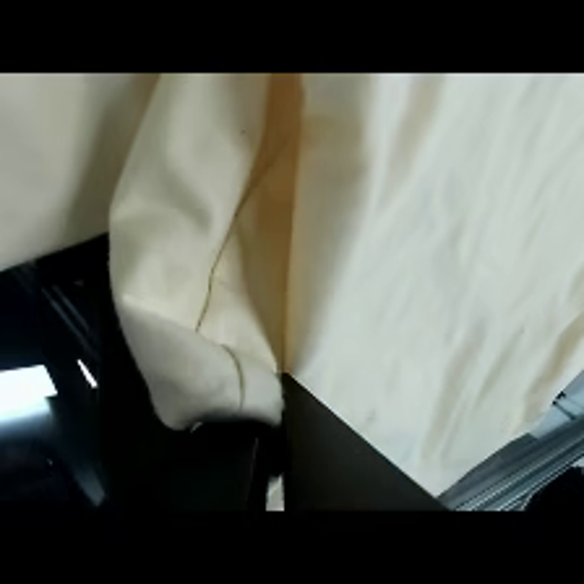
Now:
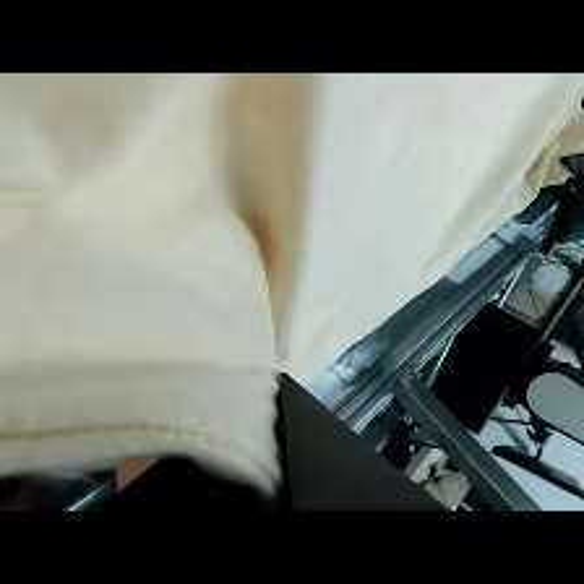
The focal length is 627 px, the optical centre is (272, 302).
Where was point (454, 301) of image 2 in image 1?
[536, 455]
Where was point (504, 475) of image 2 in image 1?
out of view
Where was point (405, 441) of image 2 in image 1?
out of view
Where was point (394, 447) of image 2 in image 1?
out of view
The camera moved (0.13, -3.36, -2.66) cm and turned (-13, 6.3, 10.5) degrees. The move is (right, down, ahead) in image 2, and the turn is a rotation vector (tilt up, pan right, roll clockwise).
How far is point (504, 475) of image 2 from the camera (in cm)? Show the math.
In image 1: out of view, so can't triangulate
Depth by eye ≈ 51.0 cm
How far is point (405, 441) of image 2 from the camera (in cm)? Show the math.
In image 1: out of view, so can't triangulate
Depth by eye ≈ 70.9 cm
